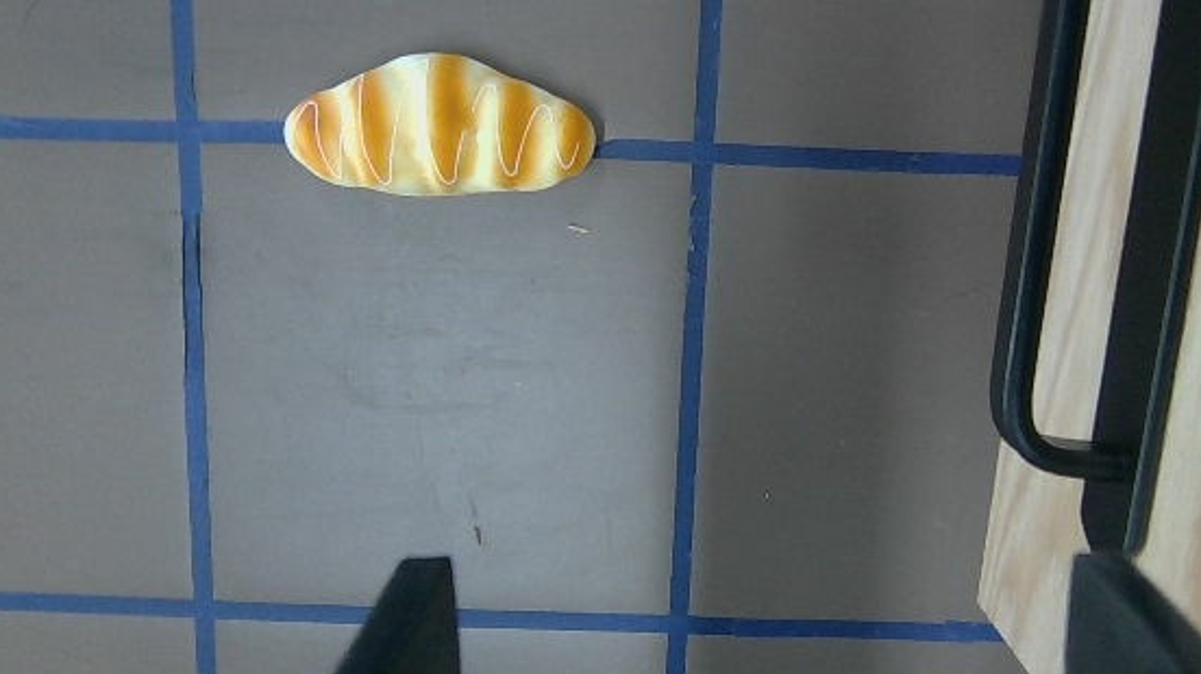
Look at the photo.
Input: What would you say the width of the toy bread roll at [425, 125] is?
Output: About 5.4 centimeters.
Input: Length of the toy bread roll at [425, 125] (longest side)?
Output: About 11.9 centimeters.
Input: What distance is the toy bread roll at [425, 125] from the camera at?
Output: About 39.3 centimeters.
